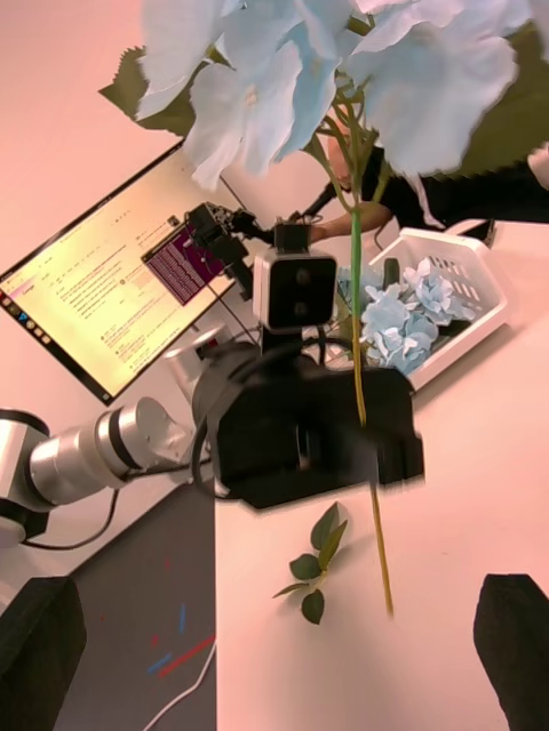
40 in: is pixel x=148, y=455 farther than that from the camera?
No
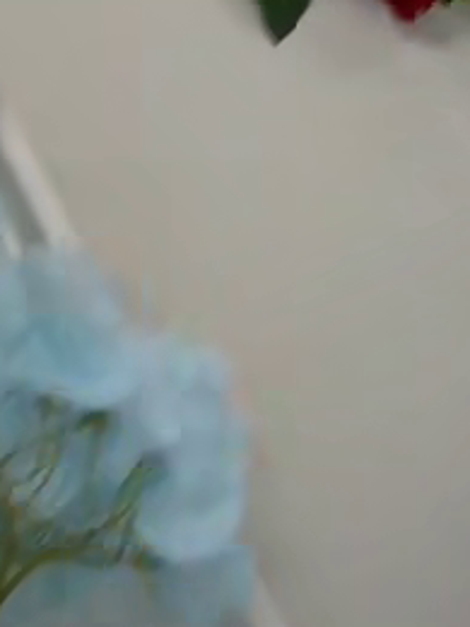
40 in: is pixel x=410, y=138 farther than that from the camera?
No
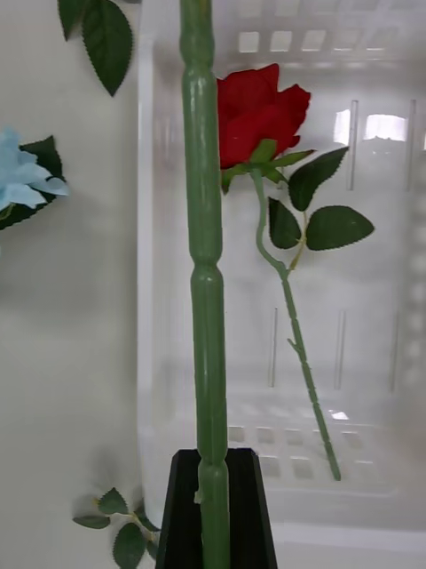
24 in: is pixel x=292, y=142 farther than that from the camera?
No
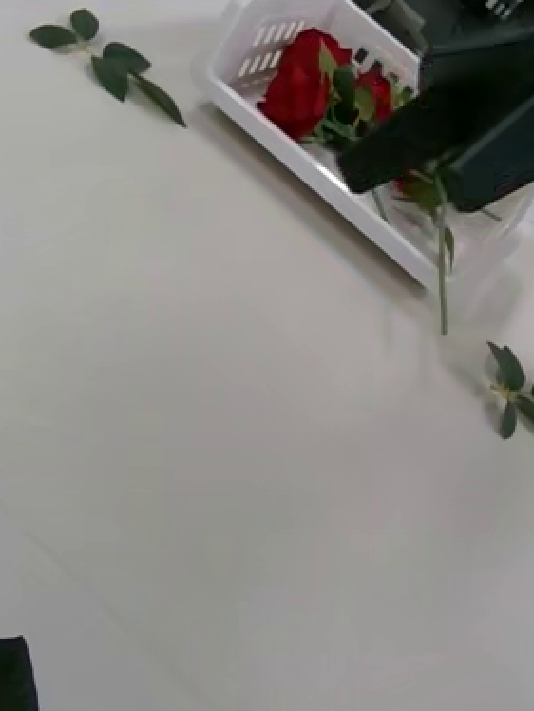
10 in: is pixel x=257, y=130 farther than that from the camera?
Yes
